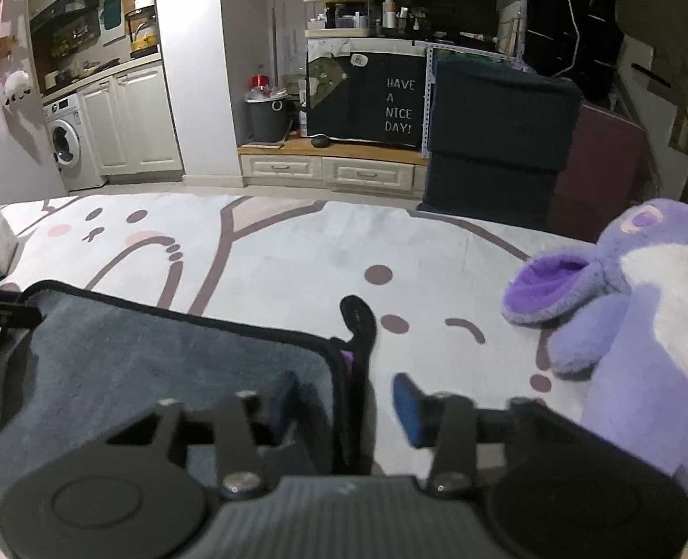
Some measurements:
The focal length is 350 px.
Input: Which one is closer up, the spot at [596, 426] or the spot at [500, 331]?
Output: spot at [596, 426]
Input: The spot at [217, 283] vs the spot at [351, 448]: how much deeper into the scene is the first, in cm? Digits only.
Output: 10.7
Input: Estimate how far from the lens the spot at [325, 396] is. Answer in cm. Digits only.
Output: 16.3
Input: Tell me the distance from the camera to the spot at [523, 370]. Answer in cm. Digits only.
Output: 18.3
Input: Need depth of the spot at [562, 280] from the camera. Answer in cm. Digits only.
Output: 20.7
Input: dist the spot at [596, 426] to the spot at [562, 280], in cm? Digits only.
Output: 11.6
